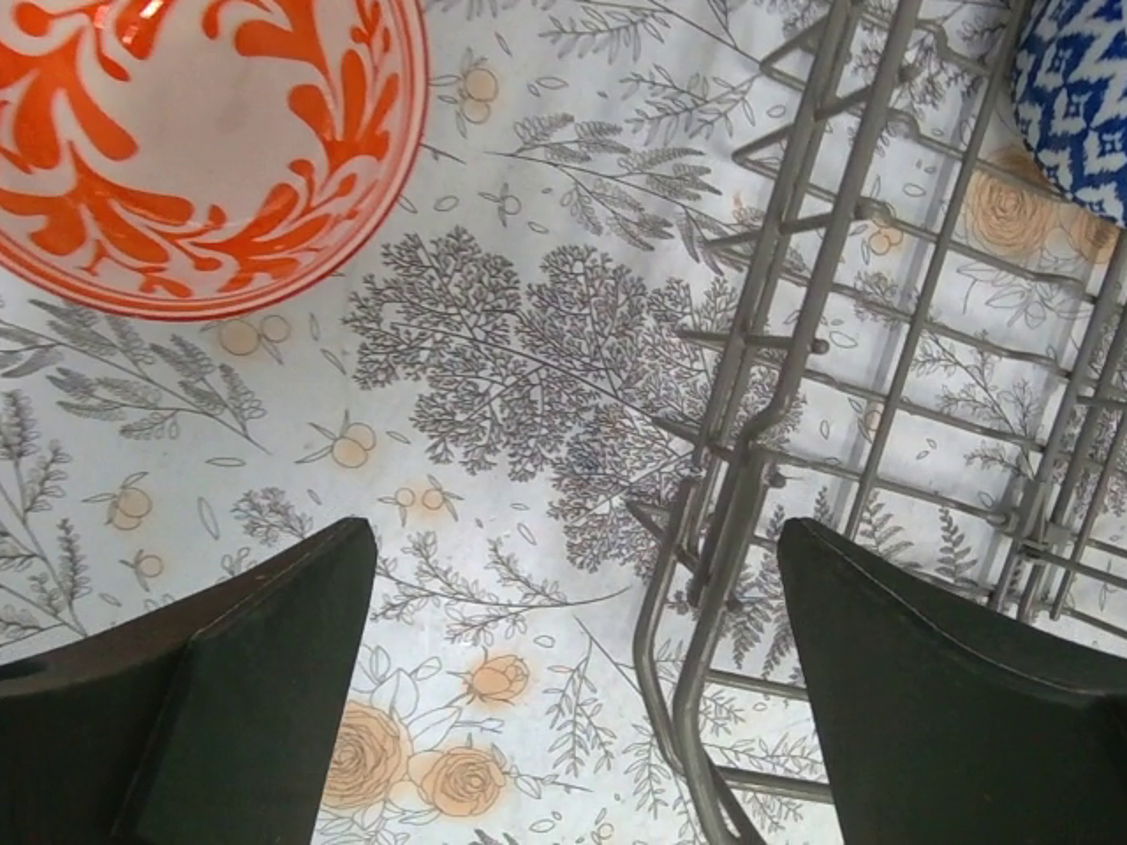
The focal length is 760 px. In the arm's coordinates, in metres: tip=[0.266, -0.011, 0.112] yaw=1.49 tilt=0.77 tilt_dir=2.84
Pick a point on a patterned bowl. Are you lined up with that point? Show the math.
Patterned bowl: at (161, 145)
Where the gripper would land if it went straight down: (520, 448)
Error right in the picture: about -0.099 m
Error up in the picture: about 0.088 m
Picture right, in the arm's axes = (cos(yaw), sin(yaw)) = (cos(1.49), sin(1.49)) = (0.081, 0.997)
Picture up, in the arm's axes = (-sin(yaw), cos(yaw)) = (-0.997, 0.081)
Move = error right * picture right + error up * picture up = -0.099 * (0.081, 0.997) + 0.088 * (-0.997, 0.081) = (-0.096, -0.092) m
New position = tip + move = (0.266, -0.011) + (-0.096, -0.092) = (0.170, -0.103) m
Distance to move = sqrt((-0.096)^2 + (-0.092)^2) = 0.133 m
Lined up (within 0.02 m)? 0.133 >= 0.02, so no
